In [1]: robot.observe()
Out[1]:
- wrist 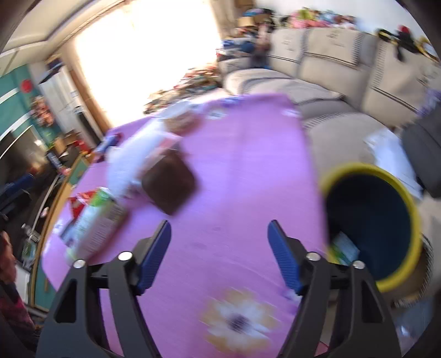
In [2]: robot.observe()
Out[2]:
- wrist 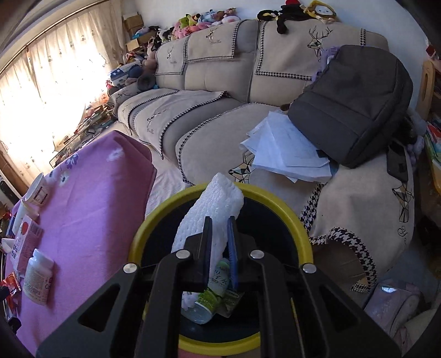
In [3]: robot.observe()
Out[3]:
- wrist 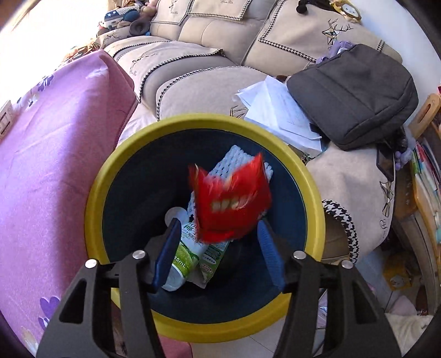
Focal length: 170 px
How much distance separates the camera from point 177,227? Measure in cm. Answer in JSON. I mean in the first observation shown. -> {"estimate_cm": 21.0}
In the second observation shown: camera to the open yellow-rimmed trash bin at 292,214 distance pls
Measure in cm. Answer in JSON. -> {"estimate_cm": 19.1}
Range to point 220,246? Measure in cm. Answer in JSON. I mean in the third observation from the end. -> {"estimate_cm": 17.9}
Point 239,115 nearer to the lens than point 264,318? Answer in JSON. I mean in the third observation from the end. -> {"estimate": false}
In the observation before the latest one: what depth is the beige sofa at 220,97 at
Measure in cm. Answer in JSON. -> {"estimate_cm": 98.9}
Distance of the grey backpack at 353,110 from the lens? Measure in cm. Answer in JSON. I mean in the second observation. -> {"estimate_cm": 30.1}
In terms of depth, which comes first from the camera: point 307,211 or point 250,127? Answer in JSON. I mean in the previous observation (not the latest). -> {"estimate": "point 307,211"}
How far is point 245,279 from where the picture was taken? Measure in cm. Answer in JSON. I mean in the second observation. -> {"estimate_cm": 6.2}
